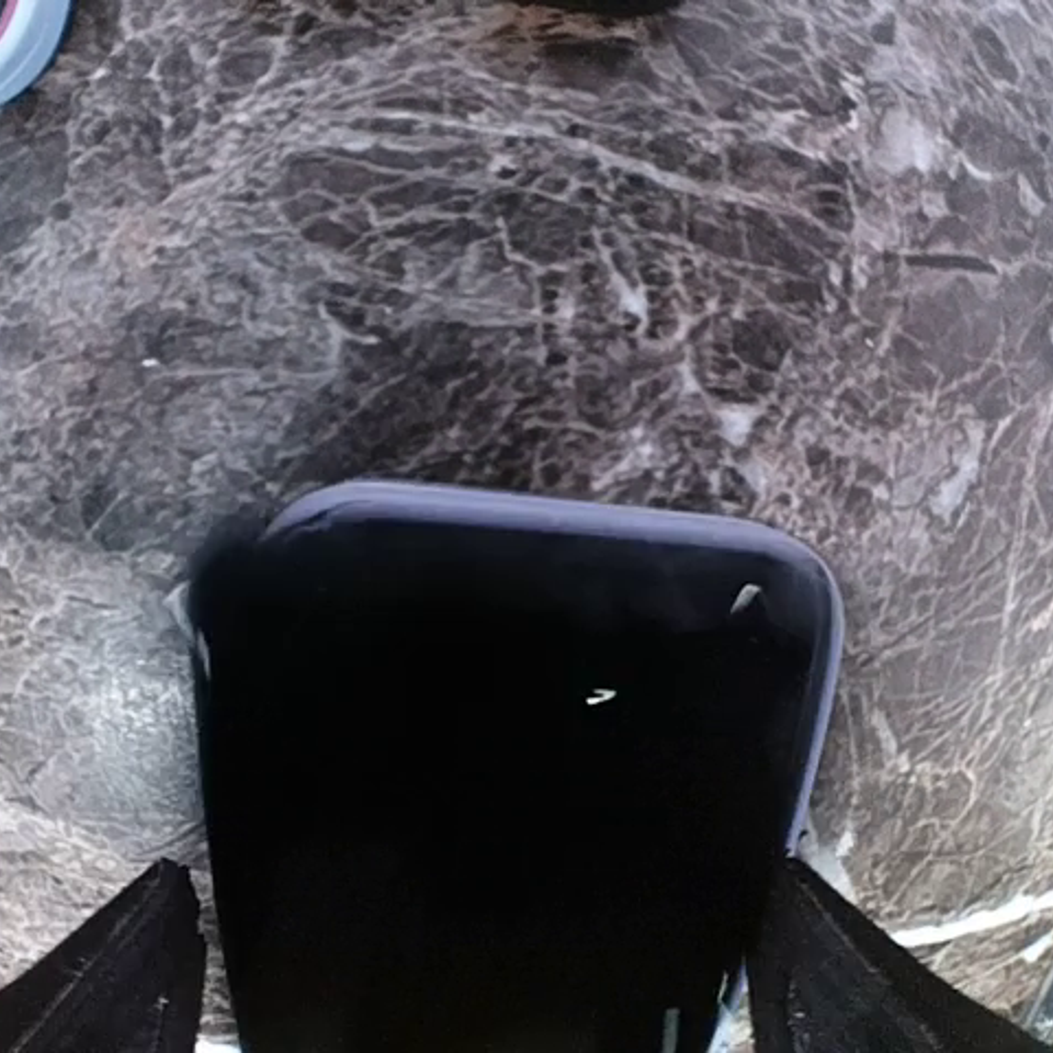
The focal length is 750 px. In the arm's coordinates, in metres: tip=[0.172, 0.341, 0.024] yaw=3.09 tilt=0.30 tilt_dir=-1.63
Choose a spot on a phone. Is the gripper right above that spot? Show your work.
Phone: at (516, 729)
Where the gripper would land: (476, 882)
Gap right in the picture ~ 0.005 m
Gap up in the picture ~ 0.025 m
Picture right, in the arm's axes = (cos(yaw), sin(yaw)) = (cos(3.09), sin(3.09)) = (-0.999, 0.052)
Picture up, in the arm's axes = (-sin(yaw), cos(yaw)) = (-0.052, -0.999)
Move = gap right * picture right + gap up * picture up = 0.005 * (-0.999, 0.052) + 0.025 * (-0.052, -0.999) = (-0.006, -0.025) m
New position = tip + move = (0.172, 0.341) + (-0.006, -0.025) = (0.166, 0.316) m
Distance to move = sqrt((-0.006)**2 + (-0.025)**2) = 0.026 m
Lined up (within 0.02 m)? 0.026 >= 0.02, so no
